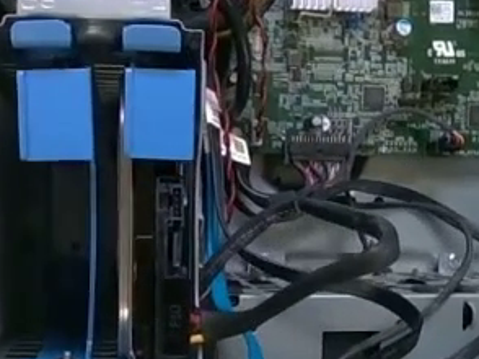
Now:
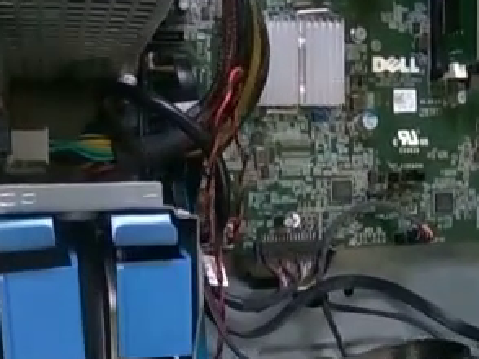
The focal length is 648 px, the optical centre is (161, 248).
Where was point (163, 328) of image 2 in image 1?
[166, 132]
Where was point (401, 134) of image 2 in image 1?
[437, 45]
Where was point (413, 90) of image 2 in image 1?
[450, 1]
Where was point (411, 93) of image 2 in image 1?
[448, 5]
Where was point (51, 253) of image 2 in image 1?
[67, 58]
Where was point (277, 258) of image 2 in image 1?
[305, 158]
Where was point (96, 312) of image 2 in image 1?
[109, 125]
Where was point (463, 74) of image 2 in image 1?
out of view
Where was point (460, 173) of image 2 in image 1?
out of view
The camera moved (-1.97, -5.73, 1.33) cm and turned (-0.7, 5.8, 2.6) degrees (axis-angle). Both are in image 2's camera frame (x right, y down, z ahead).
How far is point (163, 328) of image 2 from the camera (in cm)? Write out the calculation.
Same point in image 1: (166, 132)
Lens distortion: small
Corrected for the turn = (166, 132) rotated by (0.7, -5.8, -2.6) degrees = (95, 125)
Disparity in y = 125 - 328 = -203 px
Pixels from centre = 125 - 248 = -123 px
Depth = (focal length × move down - pixels from centre × move ahead) / disparity = (648 × (-5.73) - (-123) × 1.33) / (-203) = (-3713.04 - (-163.59)) / (-203) = -3549.45 / (-203) = 17.5 cm
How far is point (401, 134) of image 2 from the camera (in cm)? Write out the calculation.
Same point in image 1: (437, 45)
Lens distortion: small
Corrected for the turn = (437, 45) rotated by (0.7, -5.8, -2.6) degrees = (354, 33)
Disparity in y = 33 - 134 = -101 px
Pixels from centre = 33 - 248 = -215 px
Depth = (focal length × move down - pixels from centre × move ahead) / disparity = (648 × (-5.73) - (-215) × 1.33) / (-101) = (-3713.04 - (-285.95)) / (-101) = -3427.09 / (-101) = 33.9 cm
